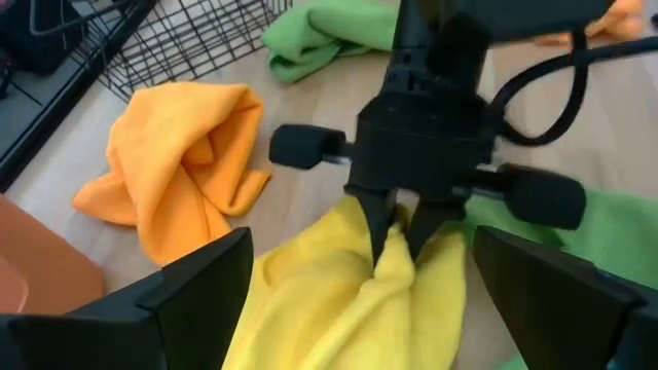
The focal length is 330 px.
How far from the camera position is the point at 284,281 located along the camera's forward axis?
234mm

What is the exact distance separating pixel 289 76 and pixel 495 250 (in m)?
0.357

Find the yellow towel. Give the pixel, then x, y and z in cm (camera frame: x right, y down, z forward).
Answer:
(307, 298), at (-1.6, 7.3, 22.1)

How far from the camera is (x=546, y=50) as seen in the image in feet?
1.241

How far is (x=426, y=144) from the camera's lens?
0.512 feet

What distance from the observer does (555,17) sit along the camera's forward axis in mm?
119

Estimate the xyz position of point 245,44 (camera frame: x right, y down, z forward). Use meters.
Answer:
(-0.126, -0.209, 0.481)

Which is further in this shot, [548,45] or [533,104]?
[548,45]

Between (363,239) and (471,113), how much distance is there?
0.119 meters

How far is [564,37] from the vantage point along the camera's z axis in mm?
373

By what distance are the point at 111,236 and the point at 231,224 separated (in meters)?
0.124

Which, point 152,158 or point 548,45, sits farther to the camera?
point 548,45

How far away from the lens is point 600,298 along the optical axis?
61mm

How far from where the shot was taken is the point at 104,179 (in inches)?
12.73

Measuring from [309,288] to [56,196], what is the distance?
13.06 inches

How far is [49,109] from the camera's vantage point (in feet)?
1.448

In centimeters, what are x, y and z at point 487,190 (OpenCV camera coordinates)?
(9.1, 0.1, 19.4)

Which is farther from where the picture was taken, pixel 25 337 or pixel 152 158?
pixel 152 158
